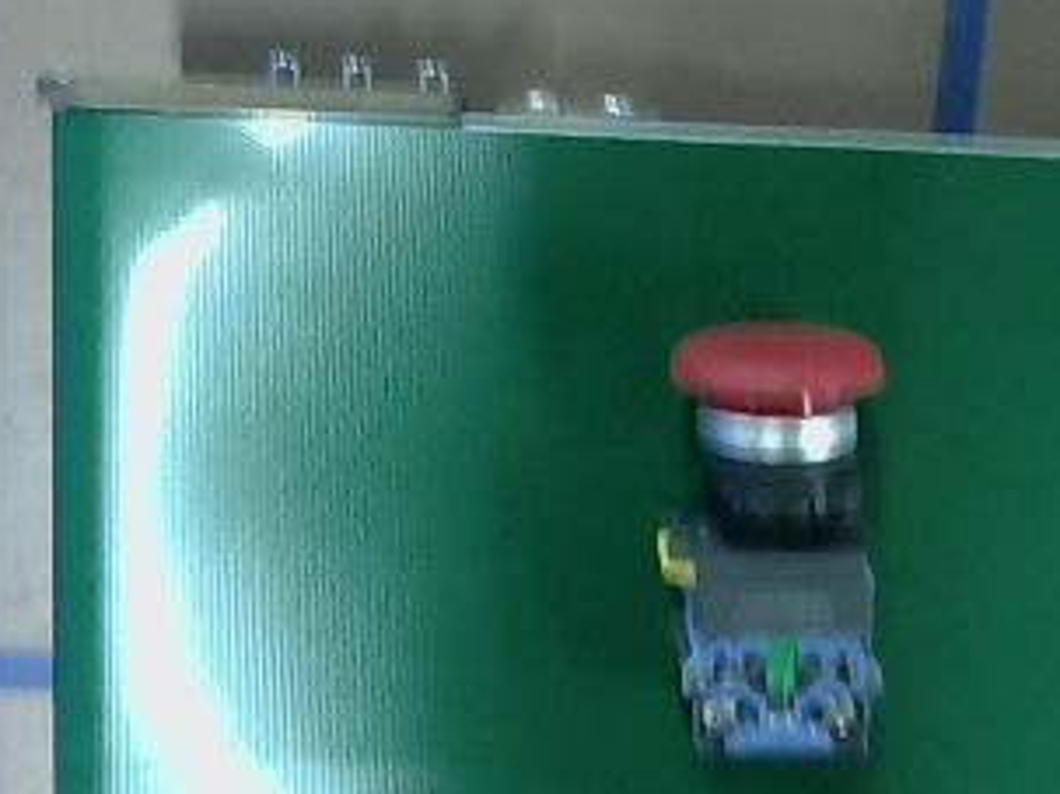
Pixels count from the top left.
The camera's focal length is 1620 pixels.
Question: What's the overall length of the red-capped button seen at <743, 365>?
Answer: about 1.6 in

